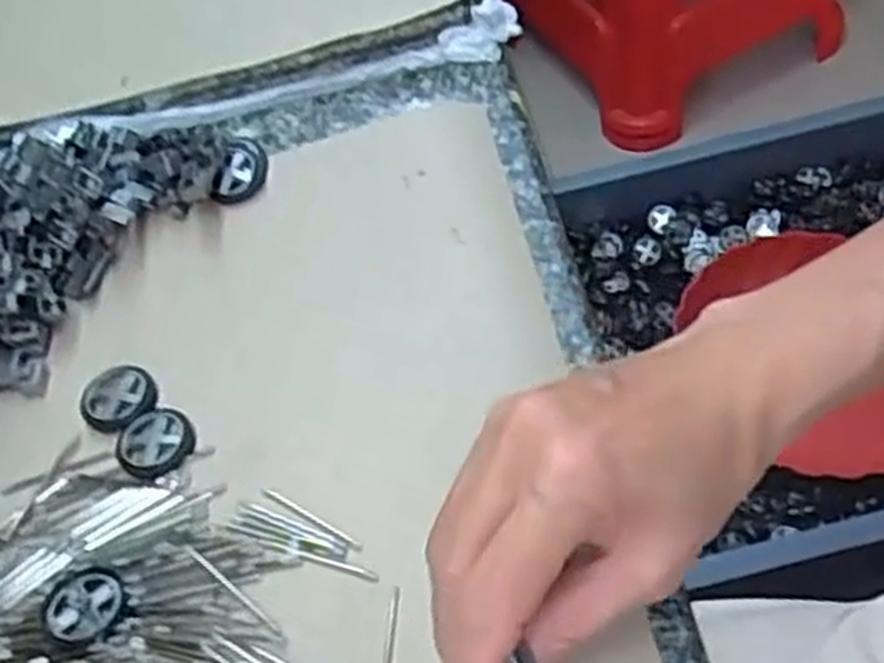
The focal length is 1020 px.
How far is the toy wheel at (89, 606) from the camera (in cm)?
33.3
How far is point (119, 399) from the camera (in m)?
0.39
